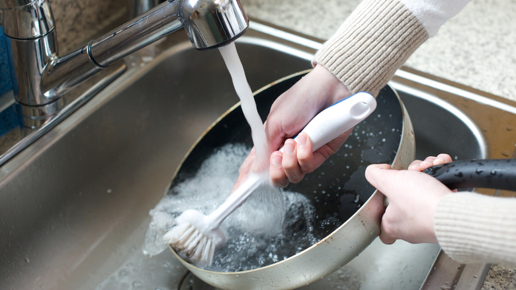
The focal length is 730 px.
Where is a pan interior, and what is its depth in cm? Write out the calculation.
Location: (316, 186)
Edge pixels: (173, 214), (399, 134)
Apparent span = sqrt((399 - 173)^2 + (214 - 134)^2) = 240 px
Real span ≈ 26.8 cm
Distance = focal length * real span / apparent span = 730 * 26.8 / 240 = 81.5 cm
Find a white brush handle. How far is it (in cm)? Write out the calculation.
Location: (318, 138)
Edge pixels: (210, 219), (370, 95)
Apparent span = sqrt((370 - 210)^2 + (219 - 95)^2) = 202 px
Real span ≈ 19.9 cm
Distance = focal length * real span / apparent span = 730 * 19.9 / 202 = 71.9 cm
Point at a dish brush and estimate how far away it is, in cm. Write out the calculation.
Location: (207, 227)
Edge pixels: (177, 251), (370, 94)
Apparent span = sqrt((370 - 177)^2 + (251 - 94)^2) = 249 px
Real span ≈ 25.8 cm
Distance = focal length * real span / apparent span = 730 * 25.8 / 249 = 75.6 cm
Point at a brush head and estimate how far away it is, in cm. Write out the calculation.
Location: (194, 238)
Edge pixels: (176, 224), (214, 253)
Apparent span = sqrt((214 - 176)^2 + (253 - 224)^2) = 48 px
Real span ≈ 5.0 cm
Distance = focal length * real span / apparent span = 730 * 5.0 / 48 = 76.0 cm
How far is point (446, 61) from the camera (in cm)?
97.6
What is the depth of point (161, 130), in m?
0.987
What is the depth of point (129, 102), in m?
0.934
